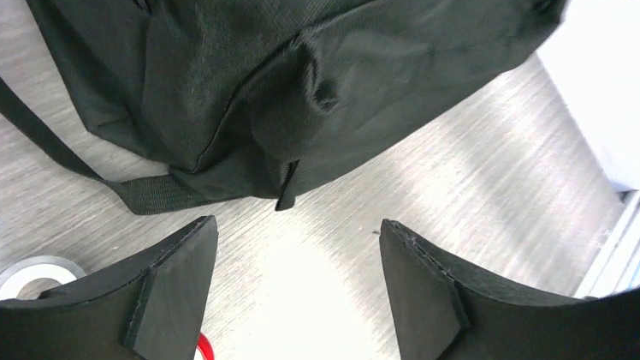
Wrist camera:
To tow the tape roll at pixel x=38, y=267 further from the centre of the photo, which side of it should the rope be tied to, right or left?
Left.

From the viewpoint of someone looking back toward the camera, is the tape roll on their right or left?
Right.

